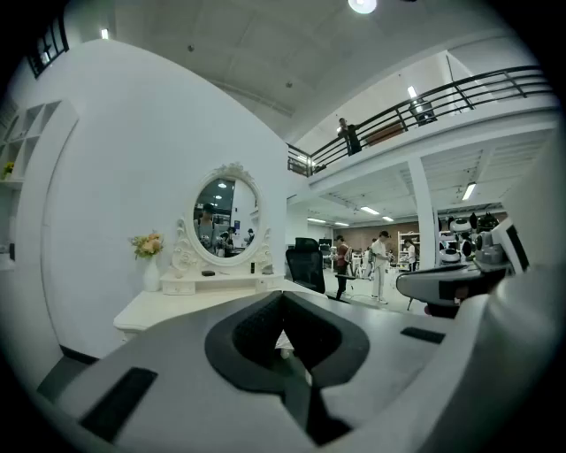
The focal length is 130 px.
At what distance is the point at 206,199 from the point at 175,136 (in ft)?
1.611

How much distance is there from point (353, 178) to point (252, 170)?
7.951 ft

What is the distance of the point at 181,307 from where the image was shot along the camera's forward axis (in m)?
0.446

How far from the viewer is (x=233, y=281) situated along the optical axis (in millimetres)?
799

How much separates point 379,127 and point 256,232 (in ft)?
13.120

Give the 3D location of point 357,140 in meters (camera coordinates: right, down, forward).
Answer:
(1.884, -2.152, 2.751)

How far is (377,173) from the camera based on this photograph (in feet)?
7.431

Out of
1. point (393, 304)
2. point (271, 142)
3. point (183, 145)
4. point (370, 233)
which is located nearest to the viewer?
point (183, 145)

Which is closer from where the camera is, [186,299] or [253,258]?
[186,299]

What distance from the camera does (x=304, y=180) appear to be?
359.4cm

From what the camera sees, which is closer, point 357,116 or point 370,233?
point 357,116

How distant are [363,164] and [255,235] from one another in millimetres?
2665

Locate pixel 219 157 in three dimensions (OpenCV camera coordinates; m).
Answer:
(-0.436, -0.475, 0.823)

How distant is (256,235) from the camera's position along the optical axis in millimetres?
948

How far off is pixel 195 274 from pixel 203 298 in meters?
0.166

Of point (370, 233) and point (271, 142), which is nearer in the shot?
point (271, 142)

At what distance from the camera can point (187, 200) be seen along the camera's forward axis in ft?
2.298

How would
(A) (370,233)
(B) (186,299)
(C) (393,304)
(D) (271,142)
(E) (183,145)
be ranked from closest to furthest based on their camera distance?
(B) (186,299) → (E) (183,145) → (D) (271,142) → (C) (393,304) → (A) (370,233)

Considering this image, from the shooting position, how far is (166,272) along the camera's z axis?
59.5cm

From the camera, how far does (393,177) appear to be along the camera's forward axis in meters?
2.348

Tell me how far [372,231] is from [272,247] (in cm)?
601.6

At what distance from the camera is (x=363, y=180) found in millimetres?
2709

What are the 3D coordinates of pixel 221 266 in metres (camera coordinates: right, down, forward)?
(-0.387, 0.259, 0.788)
